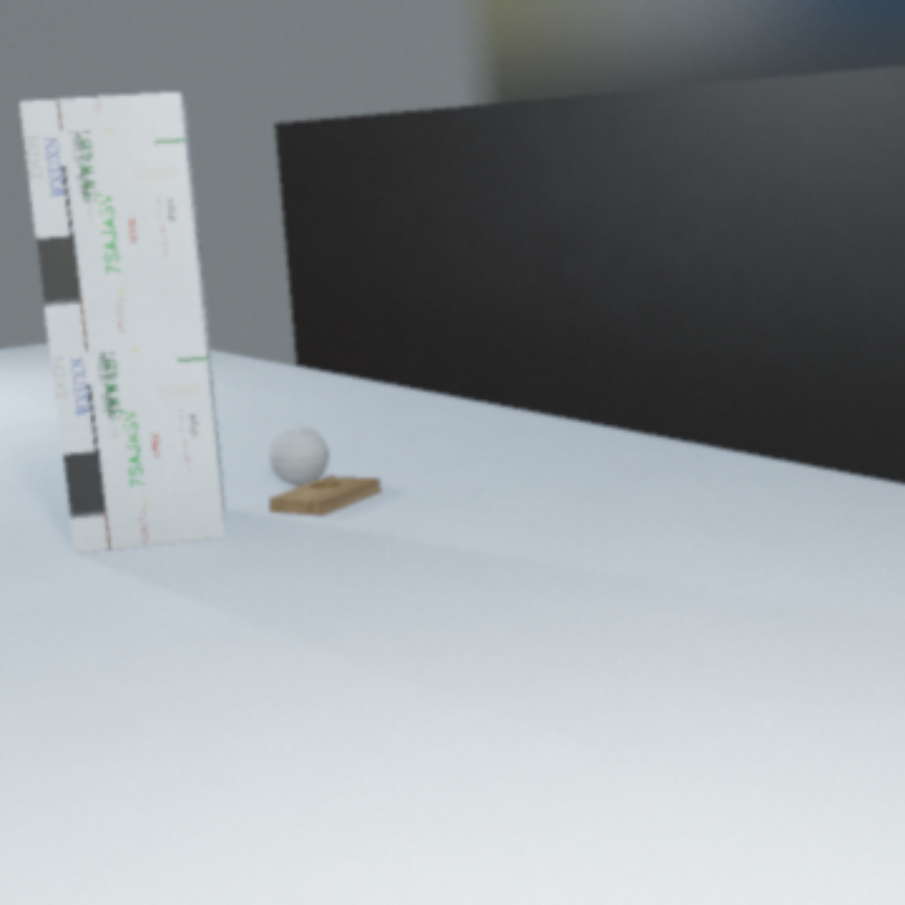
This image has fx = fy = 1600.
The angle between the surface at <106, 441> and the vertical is 0°.
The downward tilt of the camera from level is 11°.
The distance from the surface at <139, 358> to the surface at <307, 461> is 17.1 cm.
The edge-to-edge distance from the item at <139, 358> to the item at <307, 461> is 5.0 cm.
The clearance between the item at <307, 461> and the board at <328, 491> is 1.0 cm.
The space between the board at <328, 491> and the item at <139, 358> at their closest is 2.7 cm.
